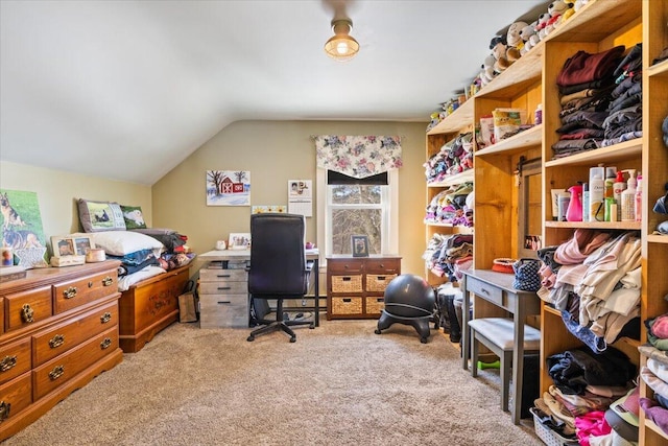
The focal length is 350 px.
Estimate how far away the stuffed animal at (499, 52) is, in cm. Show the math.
Endpoints: (495, 36), (503, 70)
Actual size ≈ 22.7 cm
Apparent size = √((503 - 495)² + (70 - 36)²) = 35 px
Distance = focal length × actual size / apparent size = 350 × 22.7 / 35 = 227.0 cm
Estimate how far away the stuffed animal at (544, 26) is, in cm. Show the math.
Endpoints: (545, 13), (540, 39)
Actual size ≈ 14.3 cm
Apparent size = √((545 - 540)² + (39 - 13)²) = 26 px
Distance = focal length × actual size / apparent size = 350 × 14.3 / 26 = 192.5 cm
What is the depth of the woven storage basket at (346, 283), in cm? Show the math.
Endpoints: (330, 284), (362, 283)
Actual size ≈ 34.3 cm
Apparent size = √((362 - 330)² + (284 - 283)²) = 32 px
Distance = focal length × actual size / apparent size = 350 × 34.3 / 32 = 375.2 cm
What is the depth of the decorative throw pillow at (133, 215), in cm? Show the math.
Endpoints: (120, 205), (147, 227)
Actual size ≈ 36.8 cm
Apparent size = √((147 - 120)² + (227 - 205)²) = 35 px
Distance = focal length × actual size / apparent size = 350 × 36.8 / 35 = 368.0 cm
